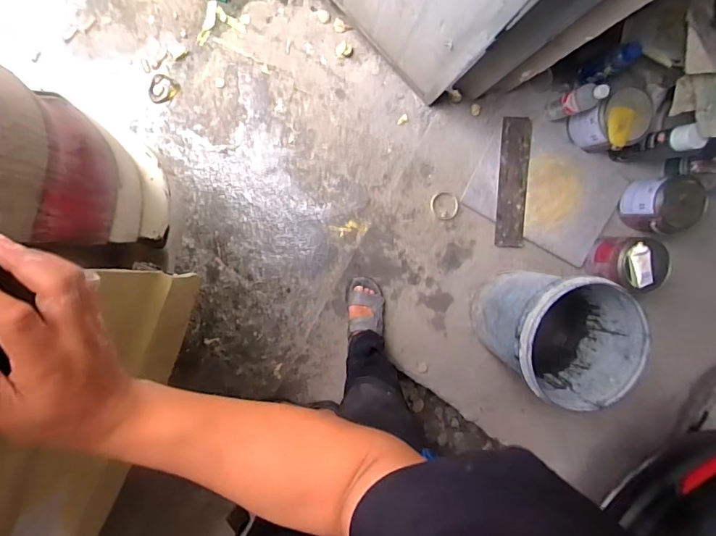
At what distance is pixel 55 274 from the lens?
274 millimetres

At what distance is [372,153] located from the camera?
1.304 meters

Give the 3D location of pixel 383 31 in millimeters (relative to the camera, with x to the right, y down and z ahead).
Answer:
(68, -627, 1168)

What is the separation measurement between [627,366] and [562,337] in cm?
24.3

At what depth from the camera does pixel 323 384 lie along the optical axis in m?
1.320

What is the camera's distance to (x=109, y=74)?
1320 mm

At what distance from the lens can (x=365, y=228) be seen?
1.316 meters

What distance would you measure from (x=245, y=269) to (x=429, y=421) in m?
0.906

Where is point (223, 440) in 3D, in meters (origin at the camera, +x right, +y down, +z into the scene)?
(-0.102, 0.131, 0.336)

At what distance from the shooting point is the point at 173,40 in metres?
1.338

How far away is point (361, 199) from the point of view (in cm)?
130.8

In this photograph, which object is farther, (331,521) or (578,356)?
(578,356)

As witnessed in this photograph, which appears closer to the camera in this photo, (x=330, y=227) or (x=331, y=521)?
(x=331, y=521)

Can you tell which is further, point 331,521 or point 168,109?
point 168,109

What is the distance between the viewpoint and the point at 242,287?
131.2 cm

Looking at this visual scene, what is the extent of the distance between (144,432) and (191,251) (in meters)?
1.097

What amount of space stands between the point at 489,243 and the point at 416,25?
665mm

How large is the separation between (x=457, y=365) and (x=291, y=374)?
0.527 metres

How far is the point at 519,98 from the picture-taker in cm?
131.5

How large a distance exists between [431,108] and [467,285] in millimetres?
557

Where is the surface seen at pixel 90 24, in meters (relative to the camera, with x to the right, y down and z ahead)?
(-0.789, -0.718, 1.301)
